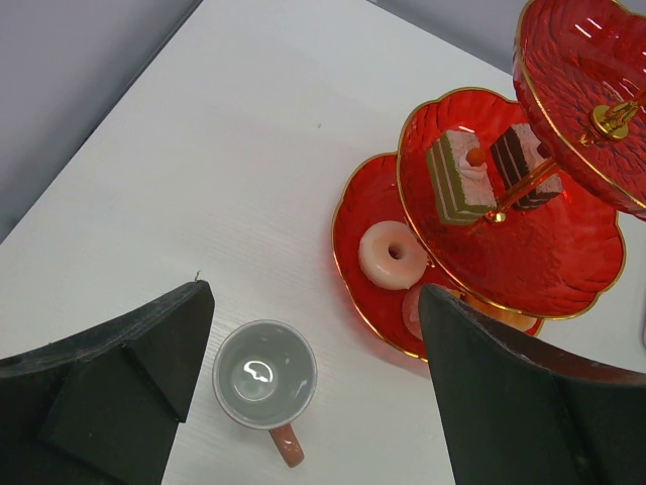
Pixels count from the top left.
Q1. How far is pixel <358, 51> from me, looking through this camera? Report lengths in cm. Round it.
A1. approx. 52 cm

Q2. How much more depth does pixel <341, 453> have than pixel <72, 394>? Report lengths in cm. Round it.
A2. approx. 26 cm

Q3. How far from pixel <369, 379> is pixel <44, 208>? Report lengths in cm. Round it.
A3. approx. 33 cm

